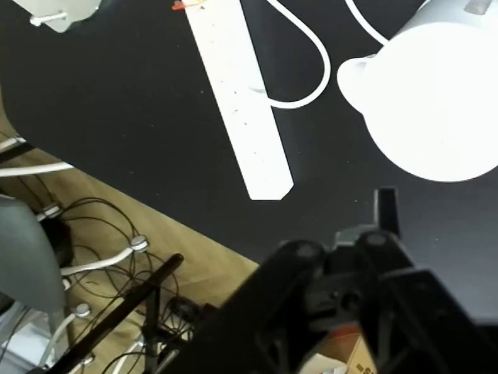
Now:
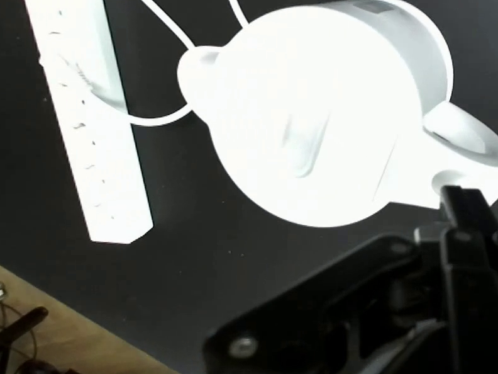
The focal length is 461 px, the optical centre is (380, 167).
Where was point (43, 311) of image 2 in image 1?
[180, 257]
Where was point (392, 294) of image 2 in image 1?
on the gripper
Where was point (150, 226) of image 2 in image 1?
[292, 184]
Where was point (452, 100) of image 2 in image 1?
out of view
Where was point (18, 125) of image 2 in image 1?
[184, 114]
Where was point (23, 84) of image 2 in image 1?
[185, 81]
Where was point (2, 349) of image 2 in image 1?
[155, 288]
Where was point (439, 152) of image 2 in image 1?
out of view
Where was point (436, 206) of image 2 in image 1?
out of view
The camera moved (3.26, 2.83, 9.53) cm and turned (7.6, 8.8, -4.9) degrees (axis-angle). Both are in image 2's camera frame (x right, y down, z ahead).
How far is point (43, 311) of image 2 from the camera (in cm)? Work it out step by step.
Match in image 1: (180, 257)
Lens distortion: small
Without the rotation = (180, 257) rotated by (-7.6, -8.8, 4.9) degrees = (69, 310)
Parallax in x = 69 - 43 = 26 px
Pixels from centre = 69 - 380 = -311 px
Depth = (focal length · move right - pixels from centre · move ahead) / parallax = (461 · 3.26 - (-311) · 9.53) / 26 = (1502.86 - (-2963.83)) / 26 = 4466.69 / 26 = 171.8 cm
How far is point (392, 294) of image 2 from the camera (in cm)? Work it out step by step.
Match in image 1: it moves with the camera, so can't triangulate
Estimated depth ≈ 11.7 cm
